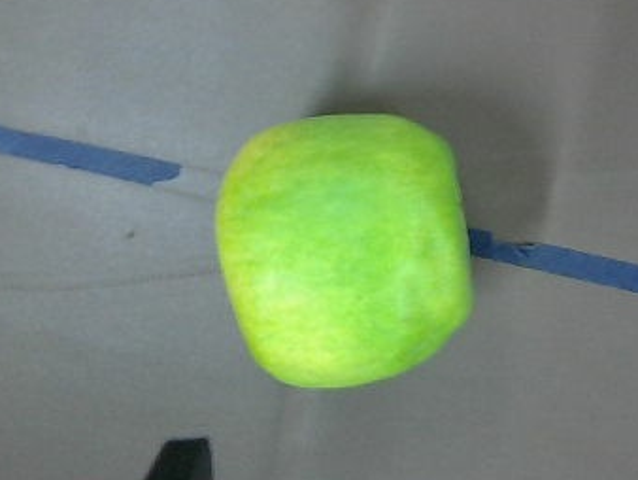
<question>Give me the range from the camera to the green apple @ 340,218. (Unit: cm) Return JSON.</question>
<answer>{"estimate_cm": 23.8}</answer>
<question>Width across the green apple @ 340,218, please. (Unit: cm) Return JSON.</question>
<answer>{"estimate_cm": 6.9}</answer>
